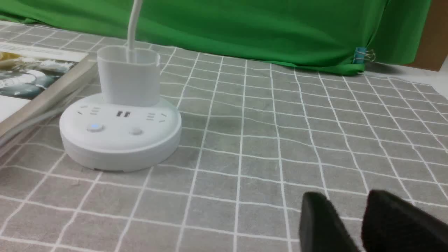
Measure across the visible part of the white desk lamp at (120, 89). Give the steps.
Real size ~ 11.4 cm
Edges: (66, 108), (159, 77)
Apparent size = sqrt((159 - 66)**2 + (108 - 77)**2) = 98 px
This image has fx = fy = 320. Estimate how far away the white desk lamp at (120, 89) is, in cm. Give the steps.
Distance from the camera = focal length * real size / apparent size = 320 * 11.4 / 98 = 37.2 cm
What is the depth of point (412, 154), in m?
0.454
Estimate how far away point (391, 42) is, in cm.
68.1
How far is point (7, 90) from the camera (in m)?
0.375
